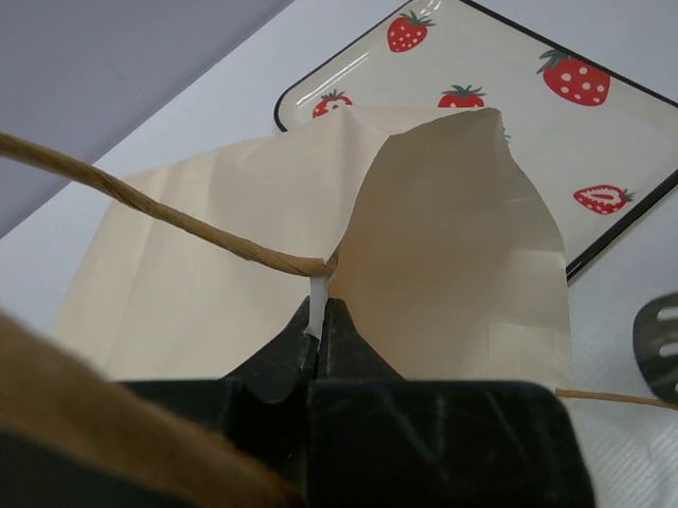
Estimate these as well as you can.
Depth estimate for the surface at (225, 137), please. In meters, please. Estimated at 0.483 m.
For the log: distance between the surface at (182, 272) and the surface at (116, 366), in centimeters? Around 9.6 cm, point to point.
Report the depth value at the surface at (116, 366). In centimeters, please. Roughly 34.9 cm from the viewpoint.
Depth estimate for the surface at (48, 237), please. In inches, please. 18.9 in or so.
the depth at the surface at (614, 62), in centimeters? Depth: 40.5 cm.
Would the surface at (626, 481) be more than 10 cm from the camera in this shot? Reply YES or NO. YES
